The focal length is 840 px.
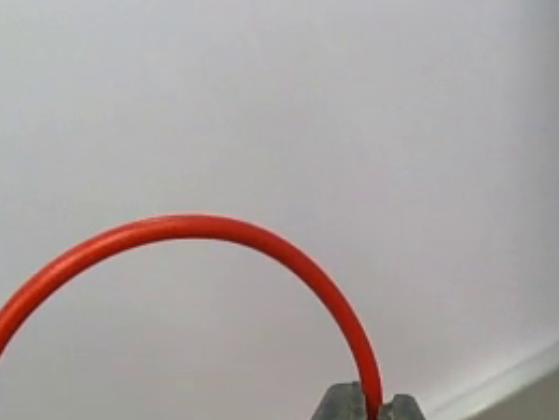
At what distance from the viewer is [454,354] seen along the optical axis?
0.804 metres

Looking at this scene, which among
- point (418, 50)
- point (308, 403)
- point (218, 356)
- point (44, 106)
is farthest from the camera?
point (308, 403)

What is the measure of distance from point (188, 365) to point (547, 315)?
363 mm

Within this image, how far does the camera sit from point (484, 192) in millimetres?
715

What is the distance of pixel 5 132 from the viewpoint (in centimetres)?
56.9

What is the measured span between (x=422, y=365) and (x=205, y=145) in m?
0.327

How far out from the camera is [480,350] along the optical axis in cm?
81.4

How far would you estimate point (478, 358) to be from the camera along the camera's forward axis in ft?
2.683

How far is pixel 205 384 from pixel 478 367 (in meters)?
0.283

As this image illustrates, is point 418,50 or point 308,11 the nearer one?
point 308,11

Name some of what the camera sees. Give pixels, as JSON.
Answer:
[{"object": "single red wire", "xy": [127, 244]}]

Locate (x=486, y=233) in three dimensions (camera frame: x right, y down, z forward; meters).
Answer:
(0.185, 0.021, 0.739)

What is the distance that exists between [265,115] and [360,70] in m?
0.076

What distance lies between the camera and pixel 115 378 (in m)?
0.693

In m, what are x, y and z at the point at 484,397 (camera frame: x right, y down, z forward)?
(0.207, 0.189, 0.821)

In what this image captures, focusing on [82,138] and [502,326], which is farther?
[502,326]

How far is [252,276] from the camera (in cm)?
68.4

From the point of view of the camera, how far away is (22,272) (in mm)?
622
